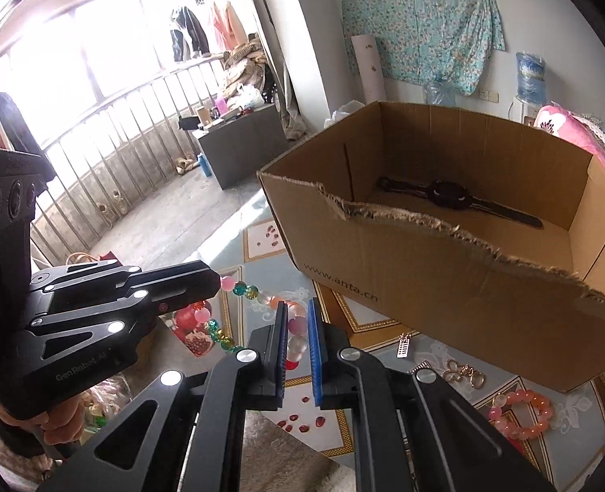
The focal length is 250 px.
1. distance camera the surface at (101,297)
approximately 0.3 feet
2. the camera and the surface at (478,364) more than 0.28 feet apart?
yes
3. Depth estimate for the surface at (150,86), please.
approximately 5.4 feet
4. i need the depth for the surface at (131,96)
approximately 5.1 feet
